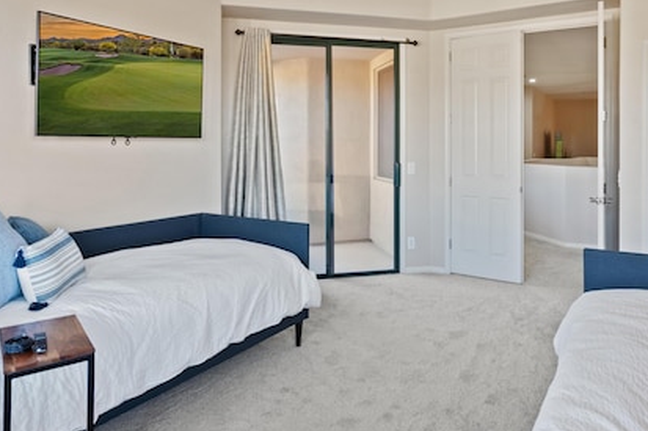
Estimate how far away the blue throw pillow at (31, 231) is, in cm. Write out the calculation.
Edges: (11, 215), (36, 242)
Physical span ≈ 19.1 cm
Span in the image = √((36 − 11)² + (242 − 215)²) = 37 px
Focal length ≈ 480 px
Distance = focal length × physical span / span in the image = 480 × 19.1 / 37 = 247.8 cm
